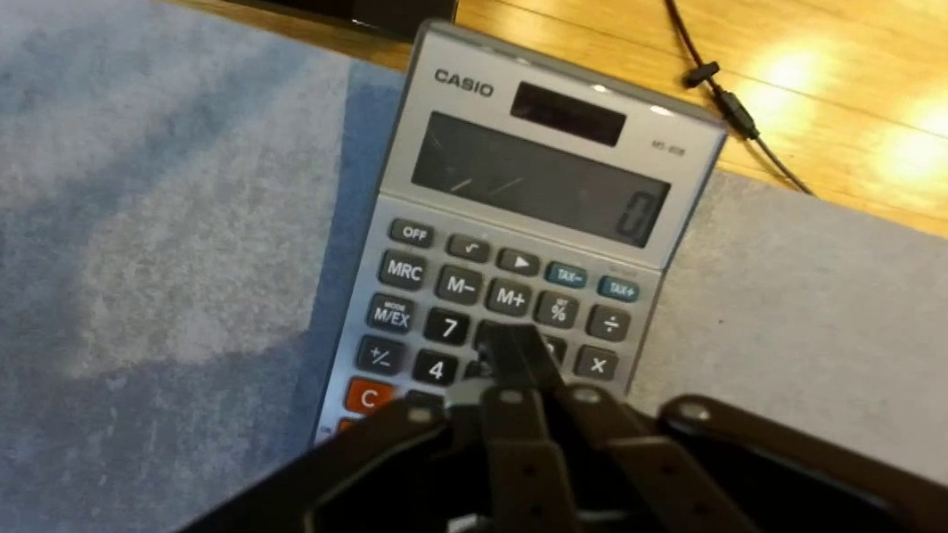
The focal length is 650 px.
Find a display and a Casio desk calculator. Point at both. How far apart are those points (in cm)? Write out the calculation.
Display: at (480, 165), depth ≈ 20.5 cm
Casio desk calculator: at (548, 165), depth ≈ 20.7 cm
Difference across the image ≈ 2.2 cm
Depth difference = 20.7 − 20.5 = 0.2 cm
Total distance = √(difference across the image² + depth difference²) = √(2.2² + 0.2²) = 2.2 cm
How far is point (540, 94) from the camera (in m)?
0.20
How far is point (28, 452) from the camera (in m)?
0.21
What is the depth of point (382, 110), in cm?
21.6
